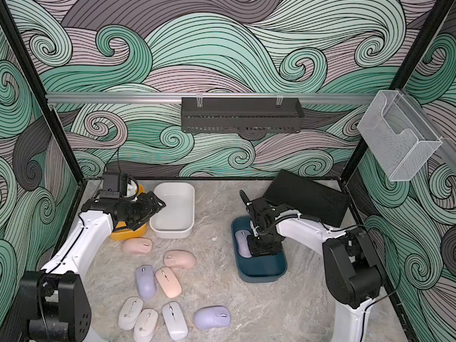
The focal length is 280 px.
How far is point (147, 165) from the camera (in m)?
1.25
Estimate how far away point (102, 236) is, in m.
0.58
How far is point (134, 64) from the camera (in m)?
0.90
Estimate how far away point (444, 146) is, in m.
0.74
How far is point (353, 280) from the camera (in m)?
0.52
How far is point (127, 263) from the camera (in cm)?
97.8
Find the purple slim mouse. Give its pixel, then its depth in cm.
(146, 282), 90.9 cm
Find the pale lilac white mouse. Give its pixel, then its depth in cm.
(173, 316), 83.4 cm
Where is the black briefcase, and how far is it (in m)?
(308, 193), 1.126 m
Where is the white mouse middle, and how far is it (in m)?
(145, 329), 0.808 m
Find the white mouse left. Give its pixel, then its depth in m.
(132, 307), 0.852 m
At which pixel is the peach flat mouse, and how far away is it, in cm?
(165, 277), 91.5 cm
